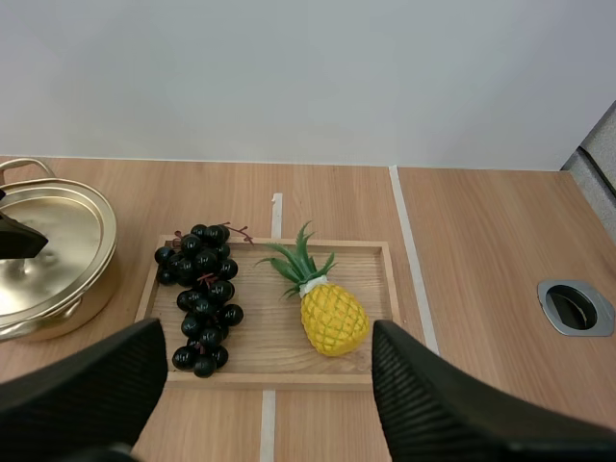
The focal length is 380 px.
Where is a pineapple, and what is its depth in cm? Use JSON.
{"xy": [334, 320], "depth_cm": 32.8}
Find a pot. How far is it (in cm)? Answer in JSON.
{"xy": [54, 291], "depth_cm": 32.5}
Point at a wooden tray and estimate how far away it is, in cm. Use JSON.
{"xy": [272, 356], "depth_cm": 36.3}
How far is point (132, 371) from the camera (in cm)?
9.7
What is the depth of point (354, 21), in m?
0.379
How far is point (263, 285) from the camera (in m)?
0.409
